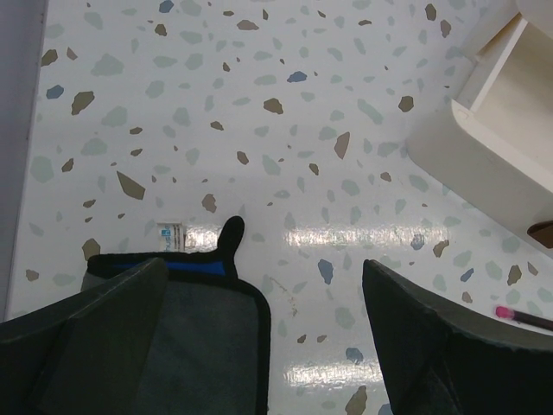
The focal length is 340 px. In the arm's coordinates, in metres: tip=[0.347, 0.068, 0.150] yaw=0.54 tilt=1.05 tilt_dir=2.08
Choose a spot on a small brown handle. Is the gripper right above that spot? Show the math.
Small brown handle: at (540, 231)
Spot straight below the gripper: (259, 273)
Error right in the image ≈ 0.230 m
Error up in the image ≈ 0.034 m
Image right, in the arm's axes = (cos(yaw), sin(yaw)) = (cos(0.54), sin(0.54)) = (0.858, 0.514)
Image up, in the arm's axes = (-sin(yaw), cos(yaw)) = (-0.514, 0.858)
Move = error right * image right + error up * image up = 0.230 * (0.858, 0.514) + 0.034 * (-0.514, 0.858) = (0.180, 0.147) m
Target = tip + move = (0.347, 0.068) + (0.180, 0.147) = (0.527, 0.215) m
Distance to move = sqrt(0.180^2 + 0.147^2) = 0.232 m
Lined up (within 0.02 m)? 0.232 >= 0.02, so no
